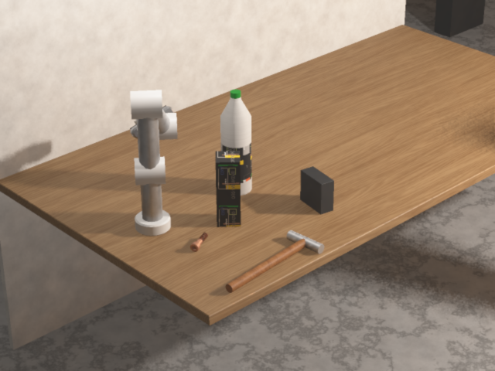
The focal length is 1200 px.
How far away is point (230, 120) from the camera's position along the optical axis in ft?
11.029

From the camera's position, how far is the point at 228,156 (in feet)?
10.652

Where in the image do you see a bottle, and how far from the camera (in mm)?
[238, 136], 3379 mm

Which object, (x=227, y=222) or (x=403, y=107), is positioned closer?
(x=227, y=222)

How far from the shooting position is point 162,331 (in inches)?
154.90

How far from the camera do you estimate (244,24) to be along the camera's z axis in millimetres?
4053

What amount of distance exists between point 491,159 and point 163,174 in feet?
3.522

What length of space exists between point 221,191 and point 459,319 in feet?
3.741

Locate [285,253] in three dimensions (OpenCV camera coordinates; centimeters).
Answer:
(10.1, 17.8, 315.1)

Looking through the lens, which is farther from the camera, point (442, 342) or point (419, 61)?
point (419, 61)

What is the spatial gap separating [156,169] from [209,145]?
22.76 inches

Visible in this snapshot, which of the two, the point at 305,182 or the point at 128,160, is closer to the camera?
the point at 305,182

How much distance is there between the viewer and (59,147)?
12.081ft

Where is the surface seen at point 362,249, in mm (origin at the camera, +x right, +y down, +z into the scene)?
(419, 233, 4372)

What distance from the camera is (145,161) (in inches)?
125.26

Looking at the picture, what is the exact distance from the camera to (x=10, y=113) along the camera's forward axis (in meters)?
3.509

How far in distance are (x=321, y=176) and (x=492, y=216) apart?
1.421 m

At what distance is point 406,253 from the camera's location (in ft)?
14.260
